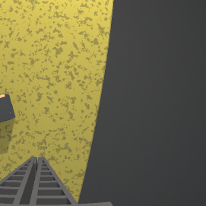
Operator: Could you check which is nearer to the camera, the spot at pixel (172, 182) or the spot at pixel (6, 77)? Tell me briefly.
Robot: It's the spot at pixel (6, 77).
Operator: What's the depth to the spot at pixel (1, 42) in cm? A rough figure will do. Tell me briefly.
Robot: 25 cm or so.
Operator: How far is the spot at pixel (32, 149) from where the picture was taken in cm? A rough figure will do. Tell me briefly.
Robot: The depth is 26 cm.
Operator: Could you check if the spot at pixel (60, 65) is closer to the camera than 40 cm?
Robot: Yes
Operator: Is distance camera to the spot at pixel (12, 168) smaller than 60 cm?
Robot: Yes
